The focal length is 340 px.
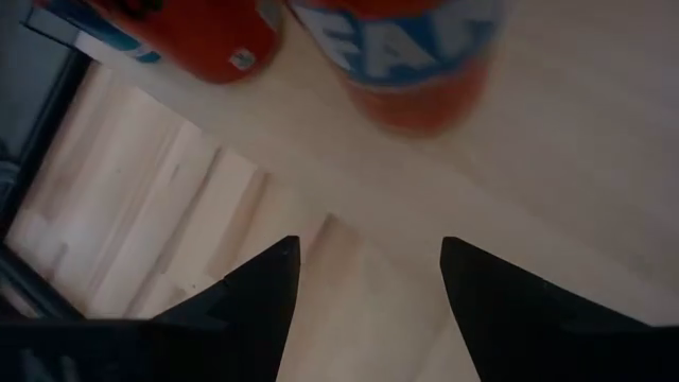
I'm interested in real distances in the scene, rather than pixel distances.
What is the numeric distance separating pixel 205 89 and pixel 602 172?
20.8 cm

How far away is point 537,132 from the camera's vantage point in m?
0.151

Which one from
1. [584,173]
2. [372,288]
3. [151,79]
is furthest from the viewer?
[372,288]

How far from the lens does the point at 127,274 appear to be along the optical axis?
0.385 metres

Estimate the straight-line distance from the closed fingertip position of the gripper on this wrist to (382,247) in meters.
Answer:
0.058

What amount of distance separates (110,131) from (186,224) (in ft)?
0.535

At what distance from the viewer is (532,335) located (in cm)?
6.4

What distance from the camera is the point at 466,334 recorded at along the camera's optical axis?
90 mm

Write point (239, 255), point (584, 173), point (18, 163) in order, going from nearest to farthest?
point (584, 173)
point (239, 255)
point (18, 163)

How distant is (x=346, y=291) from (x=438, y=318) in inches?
3.27

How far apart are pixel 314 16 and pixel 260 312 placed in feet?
0.256

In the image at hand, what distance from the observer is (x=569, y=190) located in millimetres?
145

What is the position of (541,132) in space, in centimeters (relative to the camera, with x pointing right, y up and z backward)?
(8.8, 2.7, -15.1)

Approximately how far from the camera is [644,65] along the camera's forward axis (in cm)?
14.3

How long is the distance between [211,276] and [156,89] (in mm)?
205

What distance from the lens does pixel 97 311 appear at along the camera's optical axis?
1.284 ft

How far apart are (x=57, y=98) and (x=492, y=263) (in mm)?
540

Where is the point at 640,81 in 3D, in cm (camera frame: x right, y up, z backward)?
(12.5, 4.7, -14.3)

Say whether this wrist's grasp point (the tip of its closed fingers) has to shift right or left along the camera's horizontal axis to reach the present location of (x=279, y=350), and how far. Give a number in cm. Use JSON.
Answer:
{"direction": "left", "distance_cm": 2.6}

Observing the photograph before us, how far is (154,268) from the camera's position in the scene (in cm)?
37.5

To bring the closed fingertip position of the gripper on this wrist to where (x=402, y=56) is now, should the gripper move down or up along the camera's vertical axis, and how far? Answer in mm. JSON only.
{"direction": "up", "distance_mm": 60}

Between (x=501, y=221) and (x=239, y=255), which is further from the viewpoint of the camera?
(x=239, y=255)

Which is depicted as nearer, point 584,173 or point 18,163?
point 584,173

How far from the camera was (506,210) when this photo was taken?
0.151m

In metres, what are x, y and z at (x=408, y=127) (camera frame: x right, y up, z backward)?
(0.032, 0.031, -0.164)

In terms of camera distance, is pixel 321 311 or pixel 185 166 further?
pixel 185 166

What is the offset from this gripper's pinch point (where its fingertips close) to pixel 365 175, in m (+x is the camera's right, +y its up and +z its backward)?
(0.002, 0.028, -0.062)
